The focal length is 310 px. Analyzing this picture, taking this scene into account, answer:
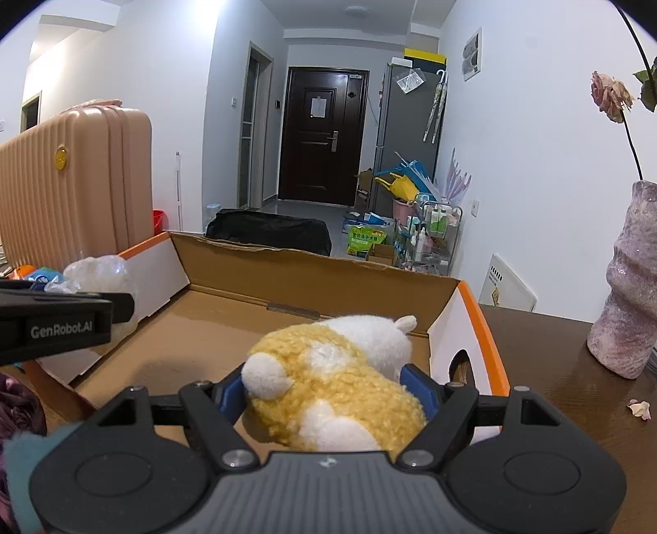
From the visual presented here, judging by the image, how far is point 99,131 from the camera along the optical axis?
239 mm

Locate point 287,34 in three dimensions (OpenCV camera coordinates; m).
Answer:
(-0.593, -3.720, 3.124)

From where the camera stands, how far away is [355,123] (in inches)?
155.53

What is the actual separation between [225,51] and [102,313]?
120.75 inches

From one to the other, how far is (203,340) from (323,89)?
15.233 ft

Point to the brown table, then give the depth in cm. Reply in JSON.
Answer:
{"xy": [554, 370], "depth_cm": 27.1}

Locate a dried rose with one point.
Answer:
(609, 94)

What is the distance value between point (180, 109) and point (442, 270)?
2.486 m

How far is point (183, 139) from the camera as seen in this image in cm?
218.7

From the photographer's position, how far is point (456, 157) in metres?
1.891

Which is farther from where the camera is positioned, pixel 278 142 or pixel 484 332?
pixel 278 142

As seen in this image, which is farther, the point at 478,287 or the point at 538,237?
the point at 478,287

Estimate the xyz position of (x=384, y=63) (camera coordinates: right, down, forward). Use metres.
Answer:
(0.796, -3.338, 3.393)

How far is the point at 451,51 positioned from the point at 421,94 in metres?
0.540

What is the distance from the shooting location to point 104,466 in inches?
1.67

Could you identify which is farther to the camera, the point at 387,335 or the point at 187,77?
the point at 187,77

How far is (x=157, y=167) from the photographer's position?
231.5 centimetres

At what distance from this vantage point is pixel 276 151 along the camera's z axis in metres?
4.182

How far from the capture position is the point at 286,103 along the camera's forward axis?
3901mm
